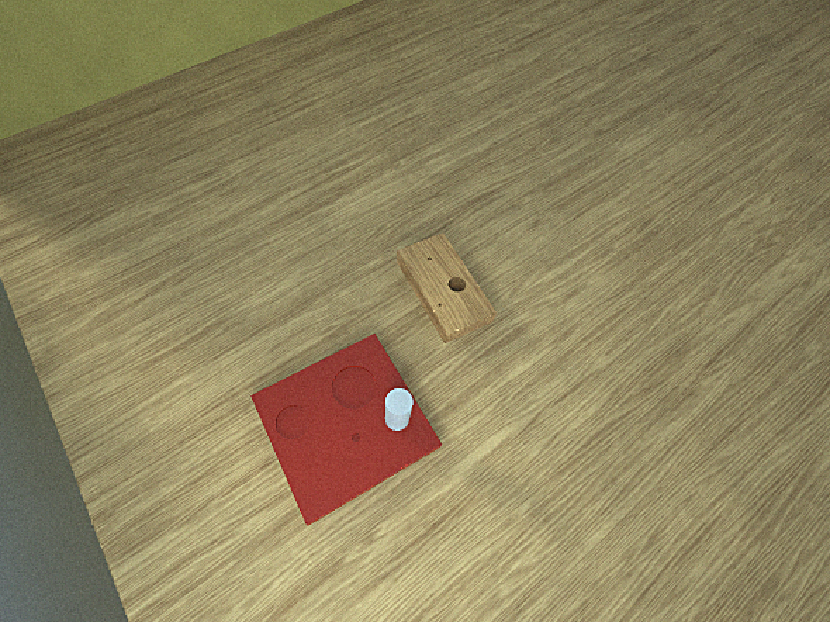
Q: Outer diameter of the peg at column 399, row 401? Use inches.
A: 0.9in
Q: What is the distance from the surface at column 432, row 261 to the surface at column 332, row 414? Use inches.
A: 8.0in
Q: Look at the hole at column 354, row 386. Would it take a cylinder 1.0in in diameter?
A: yes
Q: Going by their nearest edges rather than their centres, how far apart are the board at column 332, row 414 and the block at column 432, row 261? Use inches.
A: 2.5in
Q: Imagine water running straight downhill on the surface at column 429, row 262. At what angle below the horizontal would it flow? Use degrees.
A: 1 degree
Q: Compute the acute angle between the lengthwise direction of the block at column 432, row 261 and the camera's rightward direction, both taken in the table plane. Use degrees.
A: 63 degrees
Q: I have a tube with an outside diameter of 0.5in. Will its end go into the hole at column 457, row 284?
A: yes
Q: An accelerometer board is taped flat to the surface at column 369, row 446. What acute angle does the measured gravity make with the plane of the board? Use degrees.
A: 90 degrees
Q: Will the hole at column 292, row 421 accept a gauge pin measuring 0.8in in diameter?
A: yes
